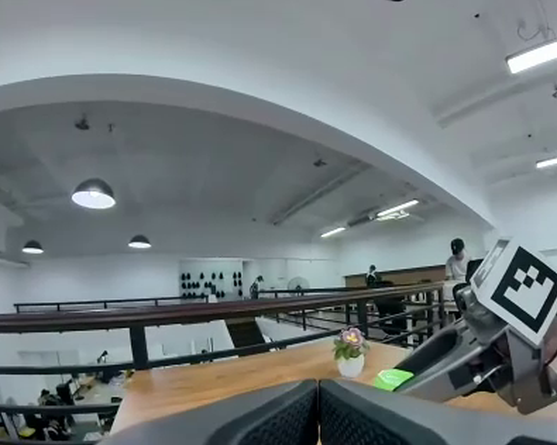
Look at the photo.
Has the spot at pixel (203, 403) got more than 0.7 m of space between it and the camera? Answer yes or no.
No.

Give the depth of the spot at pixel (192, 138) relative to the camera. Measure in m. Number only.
3.23

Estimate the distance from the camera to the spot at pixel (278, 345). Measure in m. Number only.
0.93

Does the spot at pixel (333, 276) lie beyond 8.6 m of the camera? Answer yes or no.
No.

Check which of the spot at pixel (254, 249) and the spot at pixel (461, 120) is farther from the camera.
spot at pixel (254, 249)

